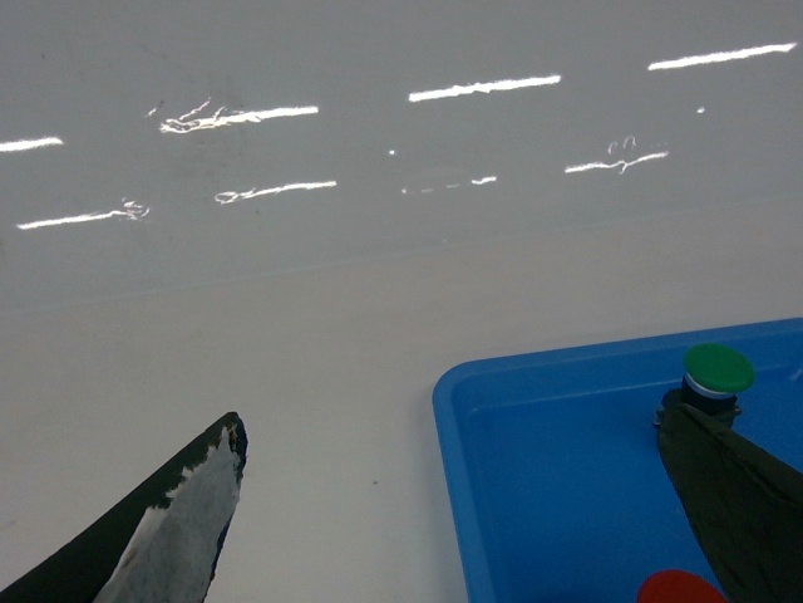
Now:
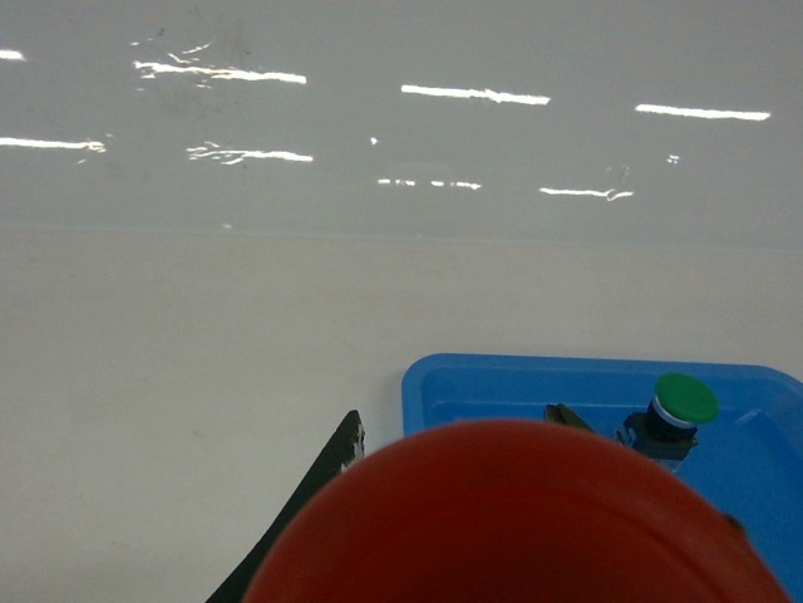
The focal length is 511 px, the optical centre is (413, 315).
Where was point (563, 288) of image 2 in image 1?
[590, 270]
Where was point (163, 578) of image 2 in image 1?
out of view
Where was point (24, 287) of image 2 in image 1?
[81, 360]
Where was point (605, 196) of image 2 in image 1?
[620, 167]
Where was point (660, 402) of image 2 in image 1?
[692, 377]
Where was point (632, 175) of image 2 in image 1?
[648, 139]
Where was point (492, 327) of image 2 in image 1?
[520, 323]
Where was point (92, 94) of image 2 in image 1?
[111, 173]
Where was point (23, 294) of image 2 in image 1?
[81, 367]
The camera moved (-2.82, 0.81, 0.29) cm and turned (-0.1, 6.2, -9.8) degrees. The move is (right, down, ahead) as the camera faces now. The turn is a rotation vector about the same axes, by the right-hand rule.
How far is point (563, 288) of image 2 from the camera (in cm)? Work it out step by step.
Match in image 1: (590, 270)
Lens distortion: small
Corrected for the turn = (590, 270) rotated by (0.1, -6.2, 9.8) degrees = (535, 296)
Parallax in x = 535 - 563 = -28 px
Pixels from centre = 535 - 413 = 122 px
Depth = (focal length * move right - pixels from centre * move ahead) / parallax = (511 * (-2.82) - 122 * 0.29) / (-28) = (-1441.02 - 35.38) / (-28) = -1476.4 / (-28) = 52.7 cm
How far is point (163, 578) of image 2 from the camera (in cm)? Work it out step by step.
Match in image 1: out of view, so can't triangulate
Estimated depth ~ 27.4 cm
